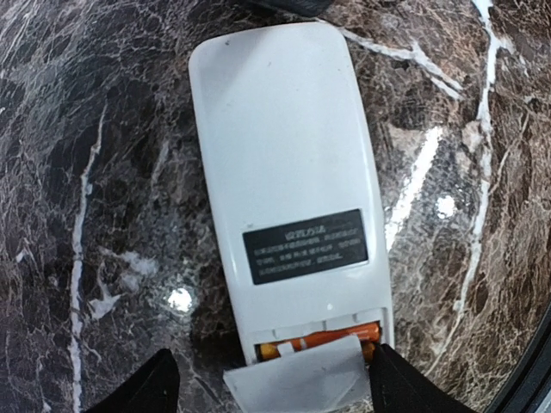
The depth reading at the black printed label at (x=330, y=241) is nine centimetres.
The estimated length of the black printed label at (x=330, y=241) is four centimetres.
